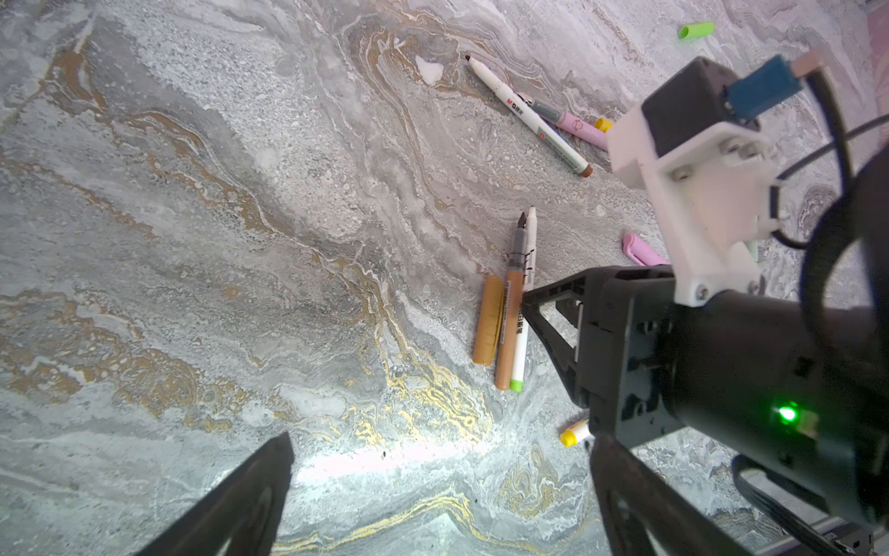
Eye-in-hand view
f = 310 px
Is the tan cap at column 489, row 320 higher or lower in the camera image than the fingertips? Higher.
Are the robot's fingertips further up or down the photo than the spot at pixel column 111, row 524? Up.
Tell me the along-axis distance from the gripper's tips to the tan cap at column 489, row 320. 11.8 centimetres.
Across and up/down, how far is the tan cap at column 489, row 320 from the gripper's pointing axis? Right: 3.5 centimetres and down: 3.7 centimetres.
